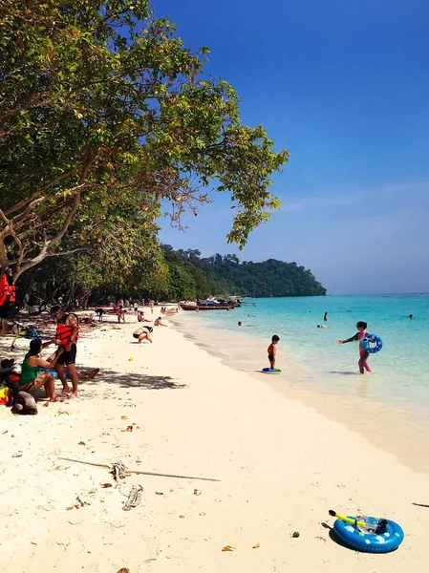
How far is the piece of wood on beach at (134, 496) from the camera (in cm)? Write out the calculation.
Endpoints: (140, 485), (127, 511)
Physical size ~ 27.4 cm
Apparent size = sqrt((140 - 127)**2 + (511 - 485)**2) = 29 px
Focal length ~ 410 px
Depth = focal length * physical size / apparent size = 410 * 27.4 / 29 = 387.4 cm
